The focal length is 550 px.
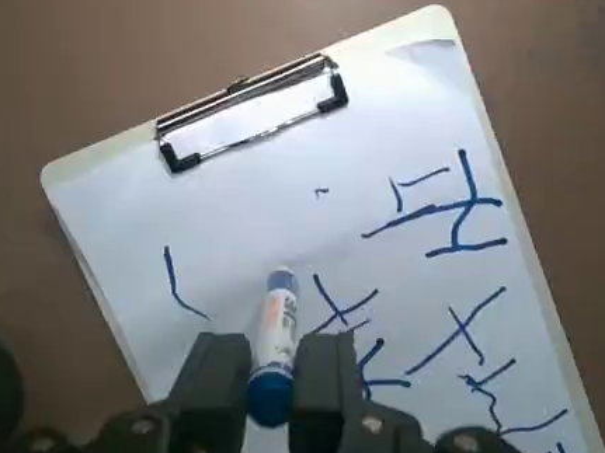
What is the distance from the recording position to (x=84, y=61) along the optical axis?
26.4 centimetres

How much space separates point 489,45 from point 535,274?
0.402 feet

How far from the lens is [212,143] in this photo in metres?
0.268

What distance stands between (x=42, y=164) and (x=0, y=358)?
0.337 feet

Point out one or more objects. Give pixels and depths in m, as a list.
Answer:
- blue pen (275,321): 0.162 m

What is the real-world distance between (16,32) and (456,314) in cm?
26.6

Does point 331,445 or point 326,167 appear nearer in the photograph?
point 331,445

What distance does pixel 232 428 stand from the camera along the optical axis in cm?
11.3

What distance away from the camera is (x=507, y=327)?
0.294 metres

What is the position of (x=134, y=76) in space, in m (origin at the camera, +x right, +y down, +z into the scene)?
(-0.084, -0.075, 0.266)

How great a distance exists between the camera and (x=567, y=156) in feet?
0.914

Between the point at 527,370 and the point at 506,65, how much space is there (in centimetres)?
16.5

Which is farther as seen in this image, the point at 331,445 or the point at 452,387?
the point at 452,387

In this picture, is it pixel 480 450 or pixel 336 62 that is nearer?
pixel 480 450

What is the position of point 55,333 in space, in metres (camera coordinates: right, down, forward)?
(-0.130, 0.056, 0.290)

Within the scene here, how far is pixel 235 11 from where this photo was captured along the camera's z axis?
26.1cm

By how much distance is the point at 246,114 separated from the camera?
0.266 metres

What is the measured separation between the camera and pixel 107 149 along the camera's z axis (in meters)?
0.271
